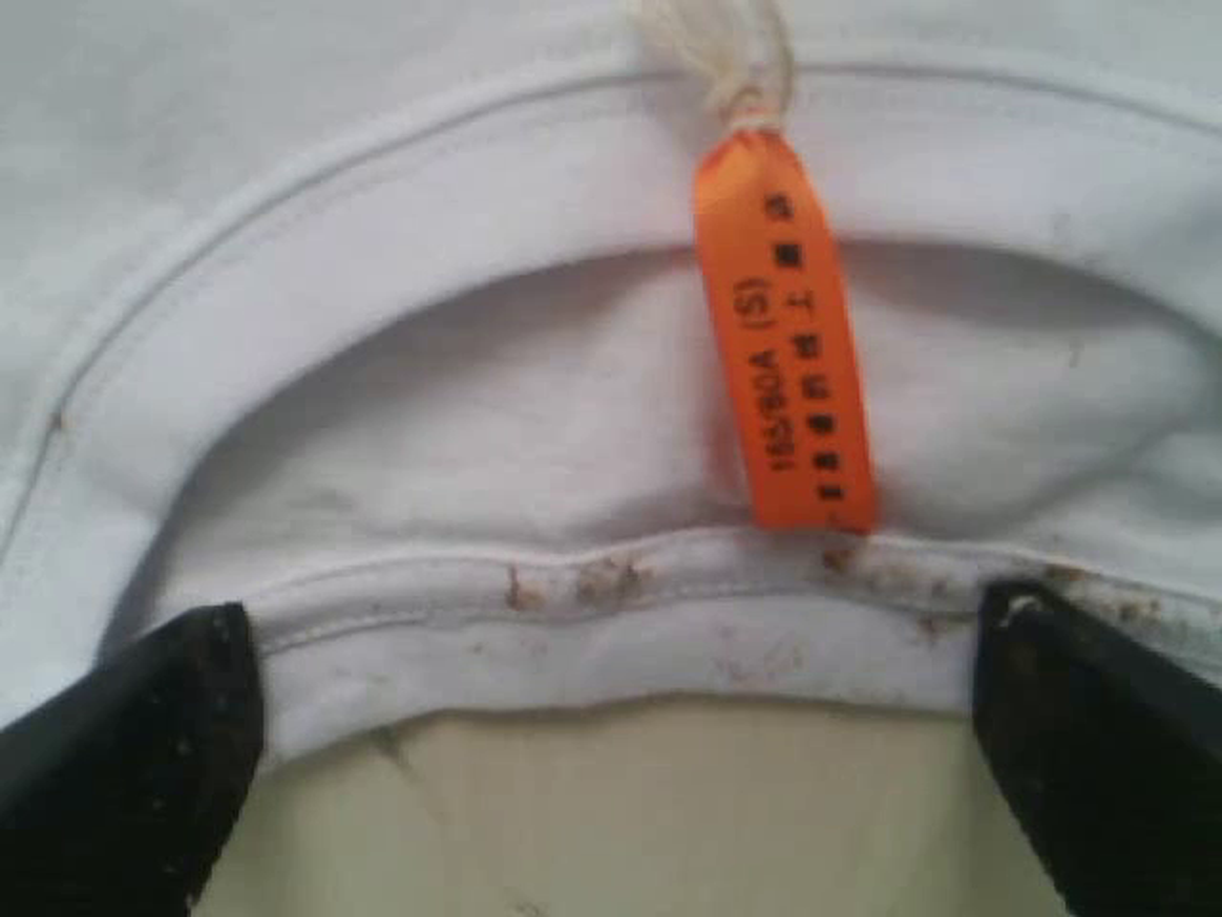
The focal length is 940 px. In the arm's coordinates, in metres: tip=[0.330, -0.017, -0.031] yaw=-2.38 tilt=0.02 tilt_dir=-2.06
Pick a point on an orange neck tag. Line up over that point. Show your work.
Orange neck tag: pixel (766, 243)
Spot straight below the gripper: (620, 668)
Error right in the picture ≈ 0.013 m
Error up in the picture ≈ 0.057 m
Picture right, in the arm's axes = (cos(yaw), sin(yaw)) = (cos(-2.38), sin(-2.38)) = (-0.724, -0.690)
Picture up, in the arm's axes = (-sin(yaw), cos(yaw)) = (0.690, -0.724)
Move = error right × picture right + error up × picture up = 0.013 × (-0.724, -0.690) + 0.057 × (0.690, -0.724) = (0.030, -0.050) m
Goal = tip + move = (0.330, -0.017) + (0.030, -0.050) = (0.360, -0.067) m
Length of the move = √(0.030² + (-0.050)²) = 0.058 m
Lined up before the move (within 0.02 m)? 0.058 ≥ 0.02, so no
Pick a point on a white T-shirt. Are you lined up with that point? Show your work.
White T-shirt: pixel (358, 362)
Spot straight below the gripper: (620, 668)
Error right in the picture ≈ -0.029 m
Error up in the picture ≈ 0.042 m
Picture right, in the arm's axes = (cos(yaw), sin(yaw)) = (cos(-2.38), sin(-2.38)) = (-0.724, -0.690)
Picture up, in the arm's axes = (-sin(yaw), cos(yaw)) = (0.690, -0.724)
Move = error right × picture right + error up × picture up = -0.029 × (-0.724, -0.690) + 0.042 × (0.690, -0.724) = (0.050, -0.010) m
Goal = tip + move = (0.330, -0.017) + (0.050, -0.010) = (0.380, -0.027) m
Length of the move = √(0.050² + (-0.010)²) = 0.051 m
Lined up (within 0.02 m)? 0.051 ≥ 0.02, so no
